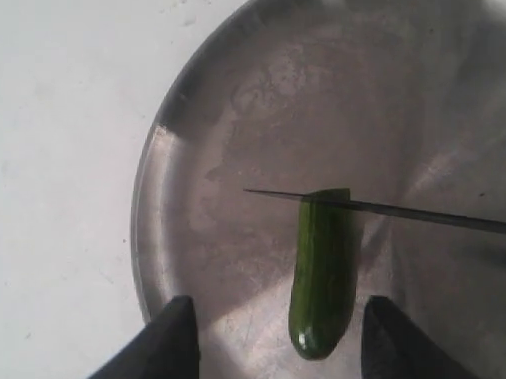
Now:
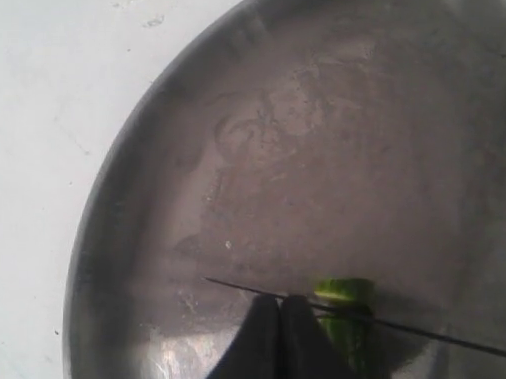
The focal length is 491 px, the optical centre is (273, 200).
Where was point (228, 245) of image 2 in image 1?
[240, 172]
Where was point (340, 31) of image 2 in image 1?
[316, 20]
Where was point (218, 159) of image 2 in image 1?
[233, 114]
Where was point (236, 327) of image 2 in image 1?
[247, 226]
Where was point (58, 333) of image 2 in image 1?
[125, 240]
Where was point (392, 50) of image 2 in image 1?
[353, 31]
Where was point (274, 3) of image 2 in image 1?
[269, 3]
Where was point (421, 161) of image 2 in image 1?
[373, 107]
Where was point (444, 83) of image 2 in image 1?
[389, 52]
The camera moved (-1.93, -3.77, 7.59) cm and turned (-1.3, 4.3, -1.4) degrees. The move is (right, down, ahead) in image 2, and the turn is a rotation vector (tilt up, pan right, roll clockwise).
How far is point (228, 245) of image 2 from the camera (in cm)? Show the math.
Match in image 1: (240, 172)
Lens distortion: small
Without the rotation = (240, 172) rotated by (1.3, -4.3, 1.4) degrees = (203, 159)
Disparity in y = 159 - 245 = -86 px
Pixels from centre = 159 - 200 = -41 px
Depth = (focal length * move down - pixels from centre * move ahead) / disparity = (491 * (-3.77) - (-41) * 7.59) / (-86) = (-1851.07 - (-311.19)) / (-86) = -1539.88 / (-86) = 17.9 cm
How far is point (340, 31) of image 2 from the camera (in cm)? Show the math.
Match in image 1: (316, 20)
Lens distortion: small
Without the rotation = (316, 20) rotated by (1.3, -4.3, 1.4) degrees = (284, 9)
Disparity in x = 284 - 340 = -56 px
Pixels from centre = 284 - 273 = 11 px
Depth = (focal length * move right - pixels from centre * move ahead) / disparity = (491 * (-1.93) - 11 * 7.59) / (-56) = (-947.63 - 83.49) / (-56) = -1031.12 / (-56) = 18.4 cm
